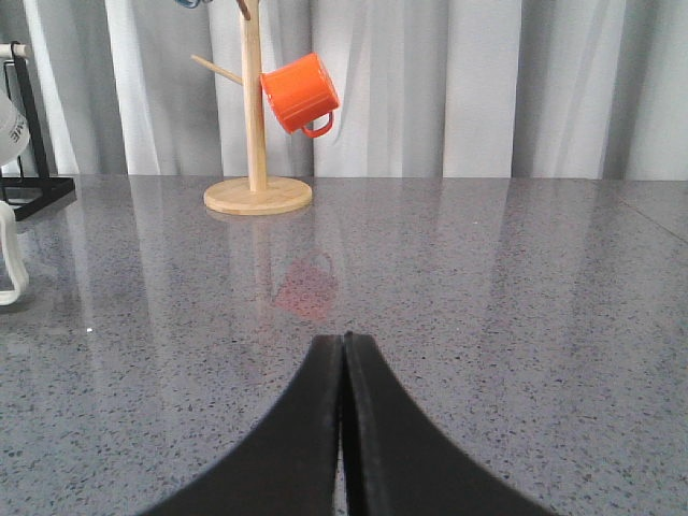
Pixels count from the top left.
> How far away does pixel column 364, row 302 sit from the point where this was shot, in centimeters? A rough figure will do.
41 centimeters
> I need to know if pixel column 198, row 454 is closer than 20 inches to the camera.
yes
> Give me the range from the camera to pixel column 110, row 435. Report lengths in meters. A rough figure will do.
0.28 meters
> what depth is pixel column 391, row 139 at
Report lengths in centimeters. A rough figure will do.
74 centimeters
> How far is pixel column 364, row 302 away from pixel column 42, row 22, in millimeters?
592 millimeters
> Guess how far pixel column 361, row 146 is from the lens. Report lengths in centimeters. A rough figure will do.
74 centimeters
